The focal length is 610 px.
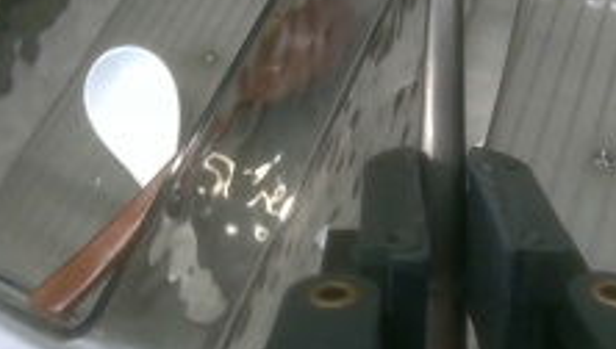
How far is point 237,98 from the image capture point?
20.4cm

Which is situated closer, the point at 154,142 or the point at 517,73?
the point at 517,73

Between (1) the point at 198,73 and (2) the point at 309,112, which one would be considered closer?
(2) the point at 309,112

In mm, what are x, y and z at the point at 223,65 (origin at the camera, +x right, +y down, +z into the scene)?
(-40, -54, 302)

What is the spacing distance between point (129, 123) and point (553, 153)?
0.186m

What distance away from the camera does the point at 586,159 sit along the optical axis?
0.225 meters

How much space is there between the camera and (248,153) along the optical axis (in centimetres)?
22.1

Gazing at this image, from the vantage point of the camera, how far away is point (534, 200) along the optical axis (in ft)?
0.261

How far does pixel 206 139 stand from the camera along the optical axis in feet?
0.648

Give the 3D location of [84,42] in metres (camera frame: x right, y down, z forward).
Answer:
(-0.118, -0.071, 0.339)

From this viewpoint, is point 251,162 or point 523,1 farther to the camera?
point 523,1

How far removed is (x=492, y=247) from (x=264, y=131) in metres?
0.156

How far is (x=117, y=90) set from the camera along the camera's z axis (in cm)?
29.0

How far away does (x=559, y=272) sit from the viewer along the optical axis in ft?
0.229

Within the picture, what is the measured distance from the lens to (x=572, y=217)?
0.715ft

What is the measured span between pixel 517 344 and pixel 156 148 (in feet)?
0.741

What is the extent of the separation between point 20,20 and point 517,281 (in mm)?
333
